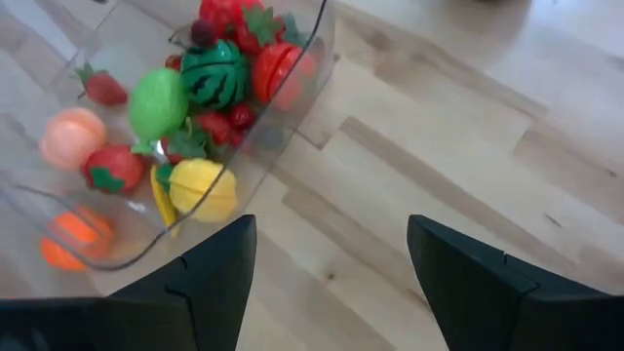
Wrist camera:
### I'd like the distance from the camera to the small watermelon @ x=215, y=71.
about 0.261 meters

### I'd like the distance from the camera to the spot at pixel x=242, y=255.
about 0.086 meters

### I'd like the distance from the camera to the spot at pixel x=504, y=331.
about 0.063 meters

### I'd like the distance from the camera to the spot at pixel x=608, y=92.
about 0.261 meters

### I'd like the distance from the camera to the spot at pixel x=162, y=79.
about 0.280 meters

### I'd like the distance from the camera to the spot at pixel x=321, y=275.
about 0.257 meters

